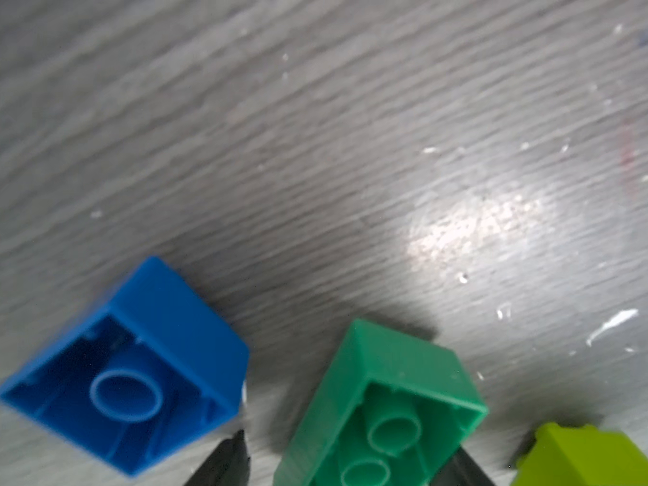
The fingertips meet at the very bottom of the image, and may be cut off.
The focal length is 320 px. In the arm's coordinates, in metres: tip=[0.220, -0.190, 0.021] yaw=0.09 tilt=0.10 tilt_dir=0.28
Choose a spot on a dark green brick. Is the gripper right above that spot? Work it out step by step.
Dark green brick: at (371, 448)
Spot straight below the gripper: (331, 458)
Offset right in the picture ≈ 0.009 m
Offset up in the picture ≈ 0.018 m
Picture right, in the arm's axes = (cos(yaw), sin(yaw)) = (cos(0.09), sin(0.09)) = (0.996, 0.090)
Picture up, in the arm's axes = (-sin(yaw), cos(yaw)) = (-0.090, 0.996)
Move = offset right × picture right + offset up × picture up = 0.009 × (0.996, 0.090) + 0.018 × (-0.090, 0.996) = (0.007, 0.019) m
Goal = tip + move = (0.220, -0.190) + (0.007, 0.019) = (0.227, -0.171) m
Distance to move = √(0.007² + 0.019²) = 0.02025 m
Lined up (within 0.02 m)? 0.02025 ≥ 0.02, so no
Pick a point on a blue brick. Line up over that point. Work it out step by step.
Blue brick: at (132, 368)
Spot straight below the gripper: (331, 458)
Offset right in the picture ≈ -0.038 m
Offset up in the picture ≈ 0.046 m
Picture right, in the arm's axes = (cos(yaw), sin(yaw)) = (cos(0.09), sin(0.09)) = (0.996, 0.090)
Picture up, in the arm's axes = (-sin(yaw), cos(yaw)) = (-0.090, 0.996)
Move = offset right × picture right + offset up × picture up = -0.038 × (0.996, 0.090) + 0.046 × (-0.090, 0.996) = (-0.042, 0.042) m
Goal = tip + move = (0.220, -0.190) + (-0.042, 0.042) = (0.178, -0.148) m
Distance to move = √((-0.042)² + 0.042²) = 0.059 m
Lined up to begin with (within 0.02 m)? 0.059 ≥ 0.02, so no
